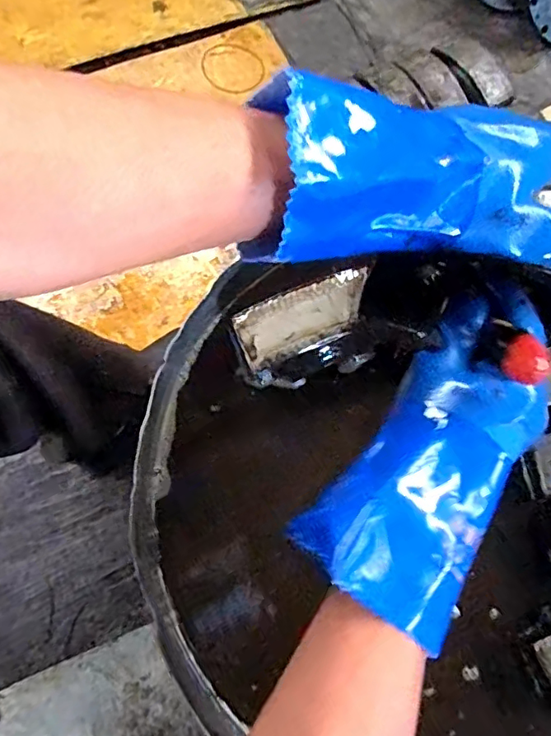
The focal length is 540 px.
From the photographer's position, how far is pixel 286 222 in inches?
10.01

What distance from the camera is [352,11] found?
112.9 cm

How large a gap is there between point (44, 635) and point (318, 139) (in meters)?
0.803

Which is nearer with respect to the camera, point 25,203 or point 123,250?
point 25,203

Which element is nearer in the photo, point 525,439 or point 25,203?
point 25,203

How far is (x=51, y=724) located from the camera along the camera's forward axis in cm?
75.5

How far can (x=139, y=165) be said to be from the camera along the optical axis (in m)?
0.224

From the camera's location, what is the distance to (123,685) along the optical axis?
76.3 centimetres

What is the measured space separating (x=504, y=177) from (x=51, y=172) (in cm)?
22.5

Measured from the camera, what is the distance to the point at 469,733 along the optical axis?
18.38 inches

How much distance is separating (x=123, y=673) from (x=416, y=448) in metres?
0.671

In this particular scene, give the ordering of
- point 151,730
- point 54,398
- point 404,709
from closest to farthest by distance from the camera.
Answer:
point 404,709 → point 54,398 → point 151,730

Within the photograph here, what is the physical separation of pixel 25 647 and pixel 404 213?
802 millimetres

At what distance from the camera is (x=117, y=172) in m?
0.221

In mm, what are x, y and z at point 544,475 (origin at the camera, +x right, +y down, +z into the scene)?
(252, 100, 492)

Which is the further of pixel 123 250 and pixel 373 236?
pixel 373 236

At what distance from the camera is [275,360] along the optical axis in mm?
508

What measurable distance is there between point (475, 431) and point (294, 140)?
18.0 cm

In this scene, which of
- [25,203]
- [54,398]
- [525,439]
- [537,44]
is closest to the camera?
[25,203]

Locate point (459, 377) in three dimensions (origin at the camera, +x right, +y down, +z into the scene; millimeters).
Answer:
(108, 6, 309)

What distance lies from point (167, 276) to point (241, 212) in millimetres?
744

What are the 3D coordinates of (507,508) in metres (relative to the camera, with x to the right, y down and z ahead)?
(0.229, 0.137, 0.521)

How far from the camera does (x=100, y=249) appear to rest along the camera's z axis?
9.21 inches
